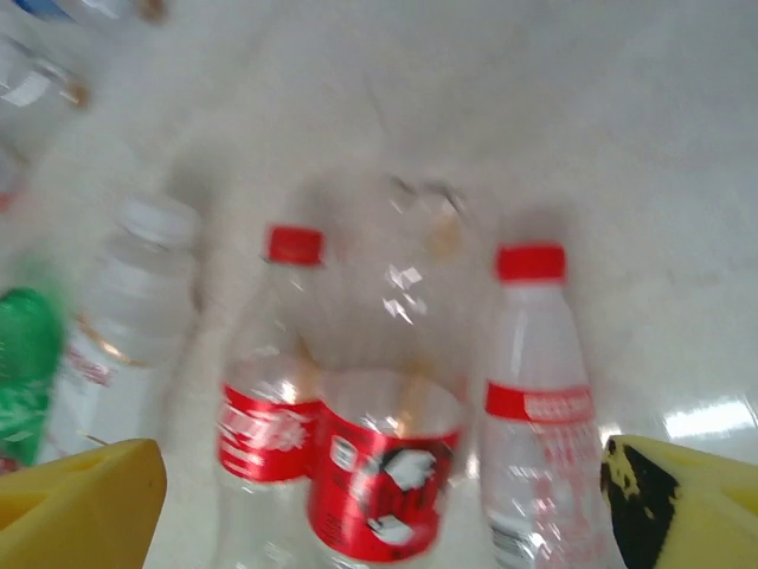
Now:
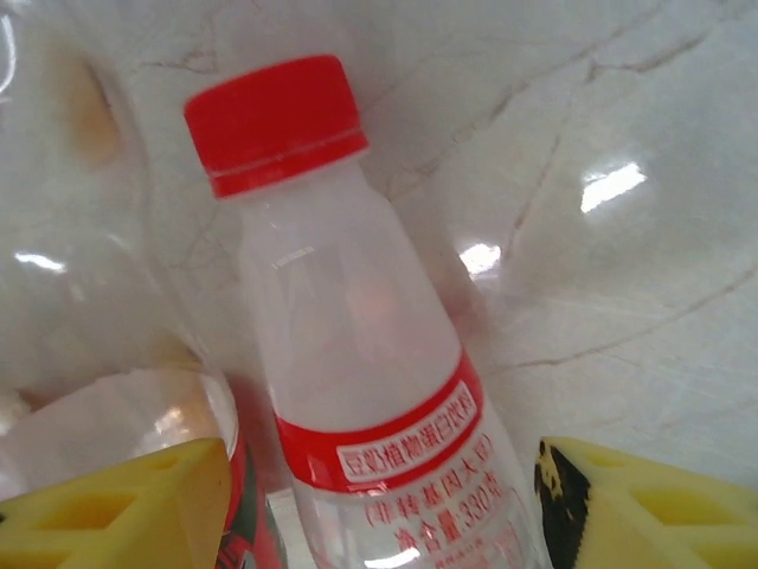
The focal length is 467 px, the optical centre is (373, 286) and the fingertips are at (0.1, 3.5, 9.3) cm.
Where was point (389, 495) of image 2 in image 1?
[545, 427]
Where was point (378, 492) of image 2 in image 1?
[539, 424]
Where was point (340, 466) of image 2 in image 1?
[525, 407]
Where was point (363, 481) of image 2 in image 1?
[533, 415]
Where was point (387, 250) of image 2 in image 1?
[564, 325]
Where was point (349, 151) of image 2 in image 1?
[557, 282]
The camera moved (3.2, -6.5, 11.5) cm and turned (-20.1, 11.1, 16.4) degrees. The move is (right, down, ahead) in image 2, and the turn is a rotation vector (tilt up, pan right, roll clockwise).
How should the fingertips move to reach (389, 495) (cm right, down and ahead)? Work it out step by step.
Same point in image 1: (545, 427)
Lens distortion: small
With the camera's turn undone = (545, 427) rotated by (20.1, -11.1, -16.4) degrees = (453, 221)
Shift in y = 221 − 495 = -274 px
Pixels from centre = 221 − 286 = -65 px
Depth = (focal length × move down − pixels from centre × move ahead) / shift = (467 × (-6.5) − (-65) × 11.5) / (-274) = (-3035.5 − (-747.5)) / (-274) = -2288 / (-274) = 8.4 cm
Right of the camera = (x − centre x) × depth / focal length = (389 − 373) × 8.4 / 467 = 0.3 cm
Down from the camera = (y − centre y) × depth / focal length = (495 − 286) × 8.4 / 467 = 3.8 cm
Offset = (right, down, depth) − fingertips = (0.3, 3.8, 8.4) − (0.1, 3.5, 9.3) = (0.2, 0.3, -0.9) cm
Between the fingers? yes
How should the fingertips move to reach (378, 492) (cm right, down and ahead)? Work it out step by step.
Same point in image 1: (539, 424)
Lens distortion: small
With the camera's turn undone = (539, 424) rotated by (20.1, -11.1, -16.4) degrees = (447, 220)
Shift in y = 220 − 492 = -272 px
Pixels from centre = 220 − 286 = -66 px
Depth = (focal length × move down − pixels from centre × move ahead) / shift = (467 × (-6.5) − (-66) × 11.5) / (-272) = (-3035.5 − (-759)) / (-272) = -2276.5 / (-272) = 8.4 cm
Right of the camera = (x − centre x) × depth / focal length = (378 − 373) × 8.4 / 467 = 0.1 cm
Down from the camera = (y − centre y) × depth / focal length = (492 − 286) × 8.4 / 467 = 3.7 cm
Offset = (right, down, depth) − fingertips = (0.1, 3.7, 8.4) − (0.1, 3.5, 9.3) = (0.0, 0.2, -0.9) cm
Between the fingers? yes
